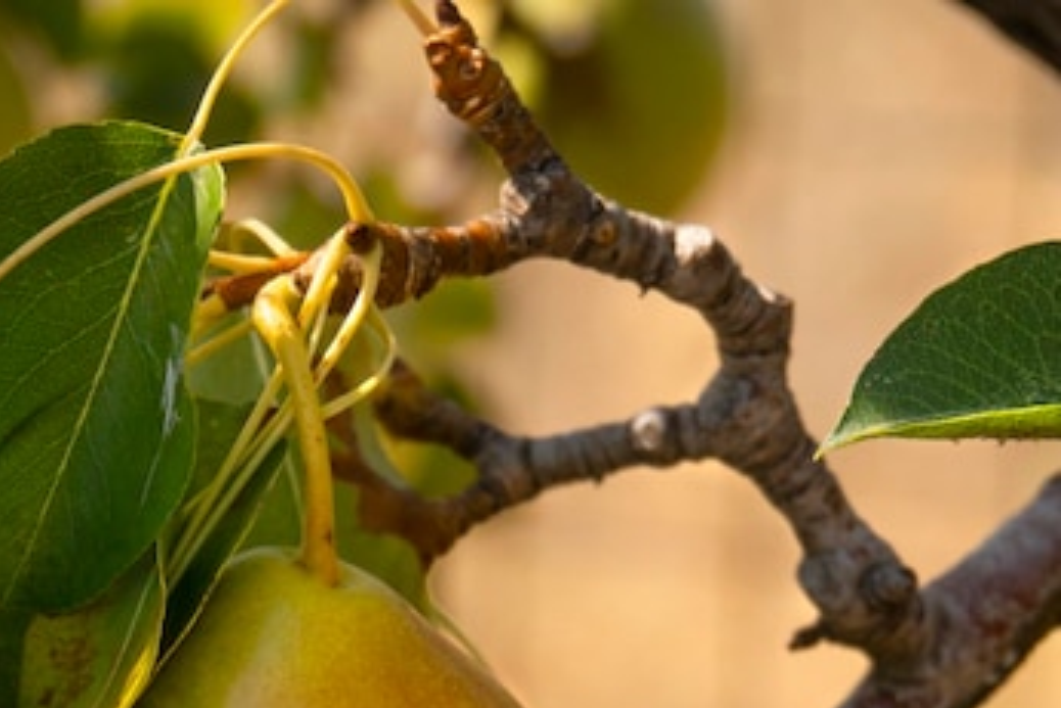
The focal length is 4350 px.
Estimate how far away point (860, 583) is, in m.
0.62
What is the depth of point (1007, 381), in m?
0.48
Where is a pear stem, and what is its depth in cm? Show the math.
Location: (305, 424)
Edges: (274, 280), (332, 583)
Apparent size = √((332 - 274)² + (583 - 280)²) = 309 px
Actual size ≈ 3.7 cm
Depth = focal length · actual size / apparent size = 4350 · 3.7 / 309 = 52.1 cm
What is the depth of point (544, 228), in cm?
54.4
